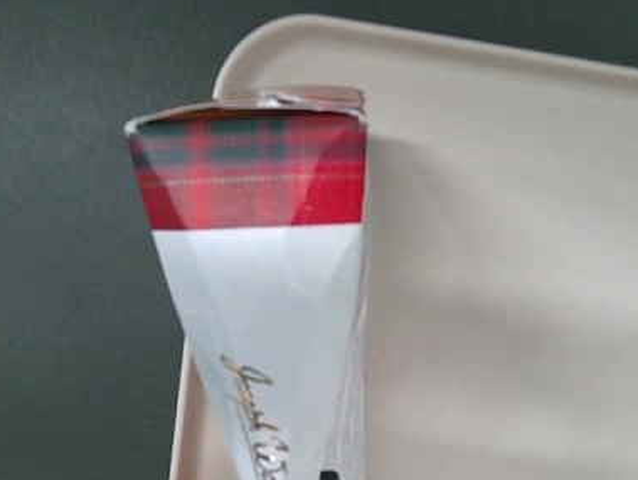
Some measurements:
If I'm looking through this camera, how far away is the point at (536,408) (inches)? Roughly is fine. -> 10 inches.
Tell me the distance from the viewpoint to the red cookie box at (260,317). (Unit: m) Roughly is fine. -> 0.12 metres.
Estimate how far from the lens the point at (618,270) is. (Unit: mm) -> 249 millimetres.
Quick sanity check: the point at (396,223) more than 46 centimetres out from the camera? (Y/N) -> N.
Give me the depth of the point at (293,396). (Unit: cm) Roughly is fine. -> 12 centimetres.
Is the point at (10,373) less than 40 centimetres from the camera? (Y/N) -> Y.
